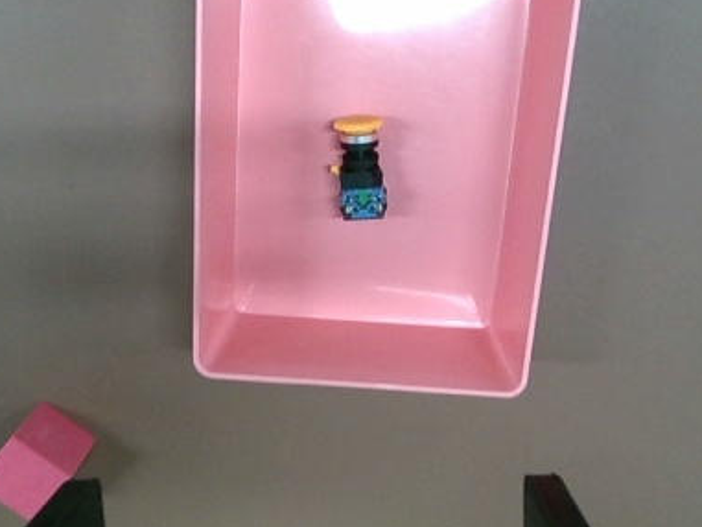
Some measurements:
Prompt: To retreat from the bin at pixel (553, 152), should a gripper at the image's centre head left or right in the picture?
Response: left

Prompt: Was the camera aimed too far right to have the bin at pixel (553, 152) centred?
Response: no

